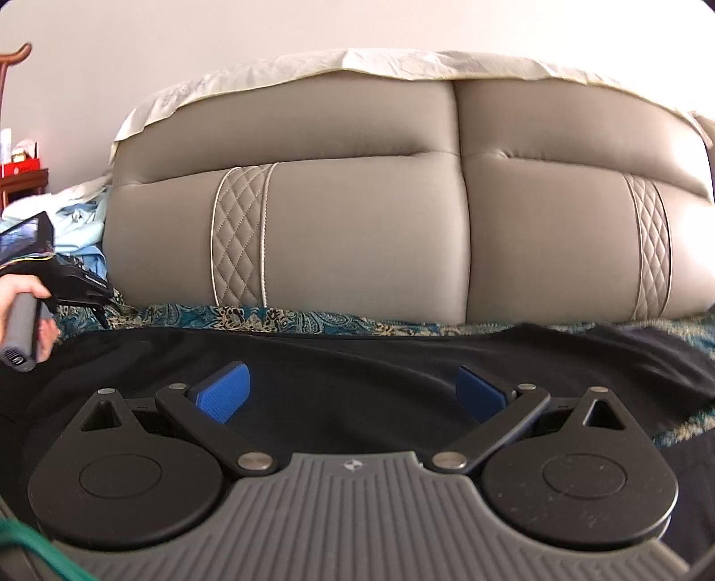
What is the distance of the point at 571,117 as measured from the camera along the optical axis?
432 mm

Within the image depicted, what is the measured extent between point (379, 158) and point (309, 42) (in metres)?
0.335

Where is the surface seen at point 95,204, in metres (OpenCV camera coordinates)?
(-0.630, -0.194, 0.616)

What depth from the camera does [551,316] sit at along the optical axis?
0.442 m

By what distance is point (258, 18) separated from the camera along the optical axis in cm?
55.8

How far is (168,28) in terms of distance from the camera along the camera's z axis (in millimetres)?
611

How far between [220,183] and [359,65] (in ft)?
0.986

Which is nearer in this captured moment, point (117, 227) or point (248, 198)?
point (248, 198)

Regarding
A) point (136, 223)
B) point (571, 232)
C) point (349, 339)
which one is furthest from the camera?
point (136, 223)

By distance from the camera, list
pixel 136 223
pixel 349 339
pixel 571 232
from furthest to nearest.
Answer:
pixel 136 223
pixel 571 232
pixel 349 339

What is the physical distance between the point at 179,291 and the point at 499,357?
480mm

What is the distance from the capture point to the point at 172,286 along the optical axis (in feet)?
1.645

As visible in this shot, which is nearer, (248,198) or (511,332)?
(511,332)

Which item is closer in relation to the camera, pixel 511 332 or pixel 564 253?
pixel 511 332

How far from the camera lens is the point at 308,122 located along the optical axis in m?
0.492

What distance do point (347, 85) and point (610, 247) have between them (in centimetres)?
49.6

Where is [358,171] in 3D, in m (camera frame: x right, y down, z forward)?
(0.006, -0.167, 0.480)

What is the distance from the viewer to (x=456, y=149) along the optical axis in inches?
19.60

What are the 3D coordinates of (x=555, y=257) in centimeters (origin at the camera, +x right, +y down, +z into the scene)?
(29.8, -3.9, 43.2)

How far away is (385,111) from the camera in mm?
482

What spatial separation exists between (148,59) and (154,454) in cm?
105.2

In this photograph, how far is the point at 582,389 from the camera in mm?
244

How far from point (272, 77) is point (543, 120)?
0.468 meters
